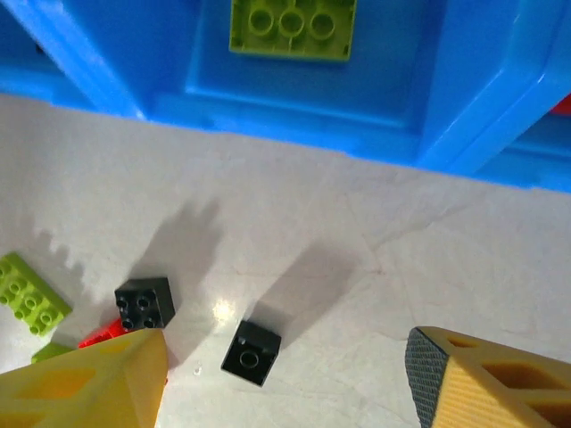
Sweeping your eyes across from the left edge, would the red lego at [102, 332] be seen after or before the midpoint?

before

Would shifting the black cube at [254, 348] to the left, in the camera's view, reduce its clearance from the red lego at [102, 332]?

yes

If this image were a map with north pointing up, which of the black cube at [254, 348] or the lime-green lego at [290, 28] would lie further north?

the lime-green lego

